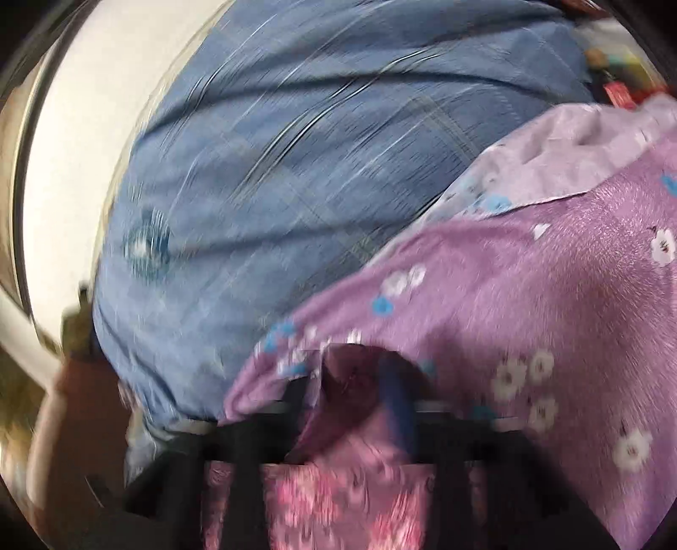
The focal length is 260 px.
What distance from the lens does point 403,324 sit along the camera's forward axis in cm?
22.6

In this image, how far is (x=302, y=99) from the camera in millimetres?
215

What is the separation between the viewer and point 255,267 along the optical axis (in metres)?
0.31

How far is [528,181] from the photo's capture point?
0.521 feet

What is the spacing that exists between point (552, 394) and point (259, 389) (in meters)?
0.38

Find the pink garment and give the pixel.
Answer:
[346, 487]

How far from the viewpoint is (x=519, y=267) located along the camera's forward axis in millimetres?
143

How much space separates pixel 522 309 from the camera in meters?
0.14

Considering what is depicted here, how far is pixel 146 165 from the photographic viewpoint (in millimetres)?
272

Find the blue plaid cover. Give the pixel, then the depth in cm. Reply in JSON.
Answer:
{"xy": [295, 147], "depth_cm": 24.0}

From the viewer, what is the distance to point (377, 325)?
26.1cm

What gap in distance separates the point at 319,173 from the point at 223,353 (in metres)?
0.30

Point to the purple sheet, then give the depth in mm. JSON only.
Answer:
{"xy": [549, 318], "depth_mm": 121}

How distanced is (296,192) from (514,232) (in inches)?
8.34

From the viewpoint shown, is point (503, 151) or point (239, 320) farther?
point (239, 320)

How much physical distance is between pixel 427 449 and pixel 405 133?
255 millimetres

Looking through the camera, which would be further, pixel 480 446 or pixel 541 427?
pixel 541 427

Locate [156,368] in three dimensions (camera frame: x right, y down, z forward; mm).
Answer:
(-422, 179, 458)

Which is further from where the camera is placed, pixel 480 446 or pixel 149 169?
pixel 149 169

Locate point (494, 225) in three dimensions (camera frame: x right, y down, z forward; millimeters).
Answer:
(114, -49, 166)
